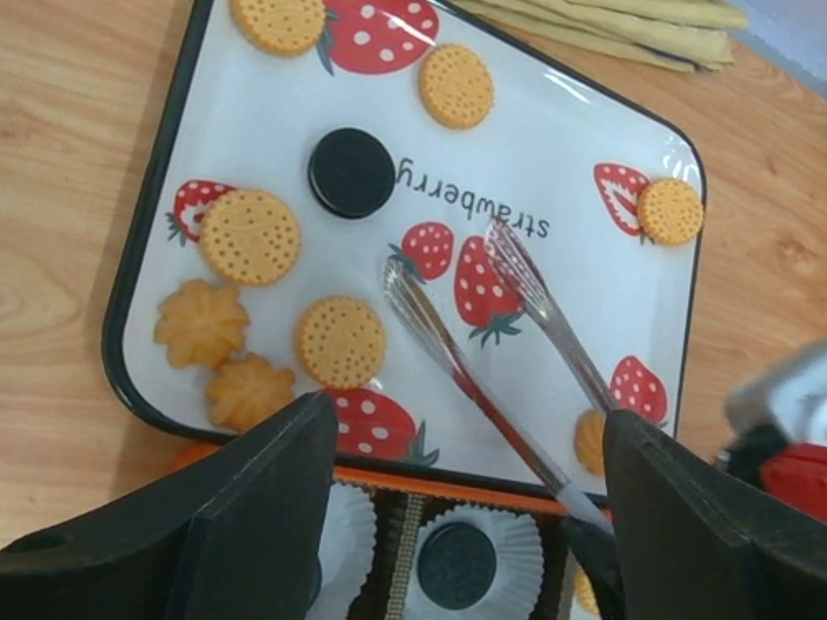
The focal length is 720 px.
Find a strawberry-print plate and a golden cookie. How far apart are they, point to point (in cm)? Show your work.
Strawberry-print plate: pixel (553, 167), depth ≈ 45.8 cm
Golden cookie: pixel (455, 78), depth ≈ 41.6 cm
Offset across the image ≈ 7.5 cm
Depth offset = 45.8 - 41.6 = 4.2 cm
Straight-line distance = √(offset across the image² + depth offset²) = √(7.5² + 4.2²) = 8.6 cm
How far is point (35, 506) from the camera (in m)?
0.304
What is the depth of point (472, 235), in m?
0.424
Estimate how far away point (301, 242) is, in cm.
36.8
